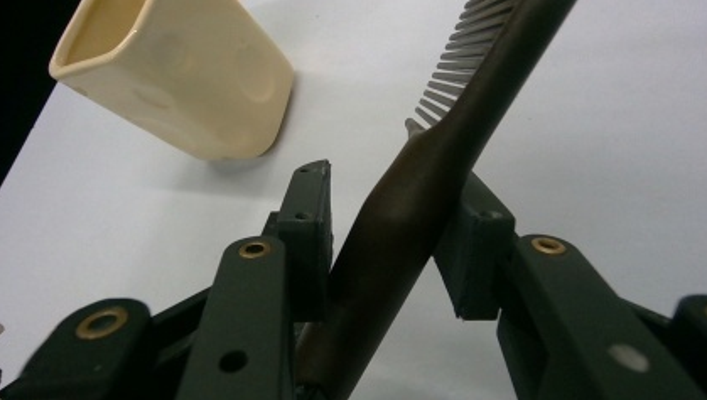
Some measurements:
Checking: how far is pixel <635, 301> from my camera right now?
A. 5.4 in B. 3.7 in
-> A
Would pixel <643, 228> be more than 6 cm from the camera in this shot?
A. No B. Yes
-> B
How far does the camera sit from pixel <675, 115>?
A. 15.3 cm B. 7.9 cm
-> A
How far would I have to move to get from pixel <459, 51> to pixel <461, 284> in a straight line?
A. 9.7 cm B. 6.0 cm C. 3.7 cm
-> B
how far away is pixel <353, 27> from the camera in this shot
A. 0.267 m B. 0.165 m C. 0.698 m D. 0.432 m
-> A
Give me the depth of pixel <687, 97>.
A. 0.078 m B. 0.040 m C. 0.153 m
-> C
